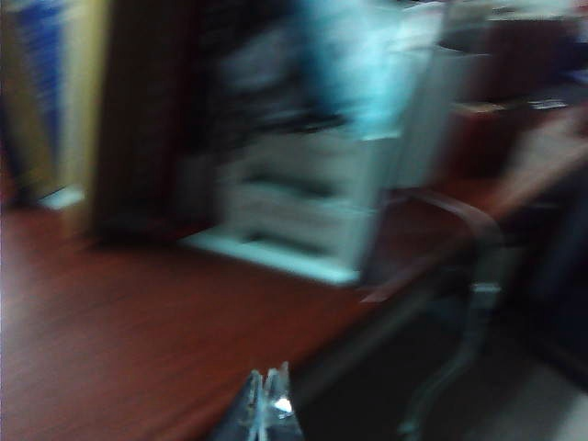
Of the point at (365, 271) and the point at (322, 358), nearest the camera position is the point at (322, 358).
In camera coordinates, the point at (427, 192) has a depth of 50.5 centimeters.
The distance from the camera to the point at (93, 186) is 33.0 centimeters.
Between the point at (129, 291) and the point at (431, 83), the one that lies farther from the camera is the point at (129, 291).
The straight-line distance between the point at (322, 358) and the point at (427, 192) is 27.6 centimeters.
